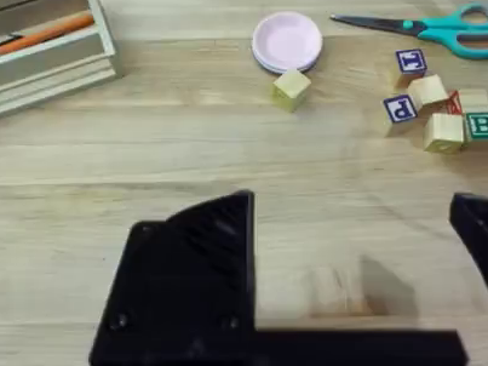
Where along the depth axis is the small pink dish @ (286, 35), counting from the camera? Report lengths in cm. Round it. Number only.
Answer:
53
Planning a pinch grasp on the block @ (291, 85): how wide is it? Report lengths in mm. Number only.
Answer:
36
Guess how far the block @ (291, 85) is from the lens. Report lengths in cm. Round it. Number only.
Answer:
47
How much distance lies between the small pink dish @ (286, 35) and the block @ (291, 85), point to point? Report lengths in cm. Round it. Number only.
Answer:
9
